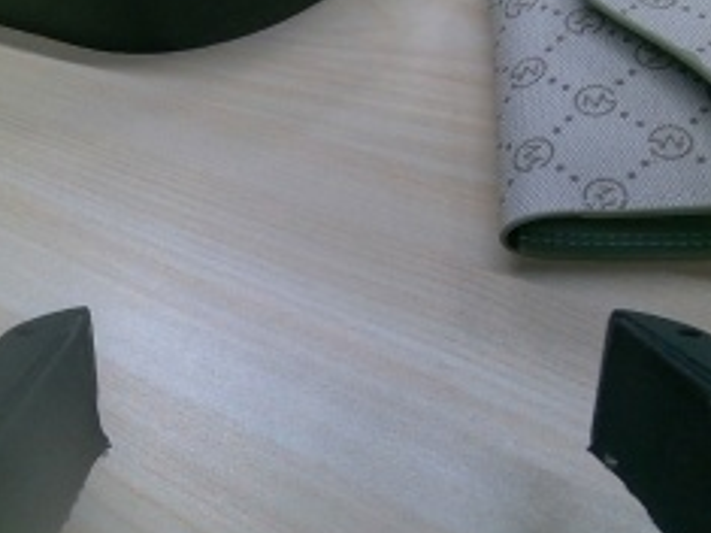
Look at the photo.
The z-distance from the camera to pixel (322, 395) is 14.3 cm.
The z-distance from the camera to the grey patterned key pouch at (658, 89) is 15.1 cm.
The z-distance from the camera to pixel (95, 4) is 19.6 cm.
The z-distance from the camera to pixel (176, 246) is 16.7 cm.
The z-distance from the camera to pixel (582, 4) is 16.7 cm.
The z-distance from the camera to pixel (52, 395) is 7.8 cm.
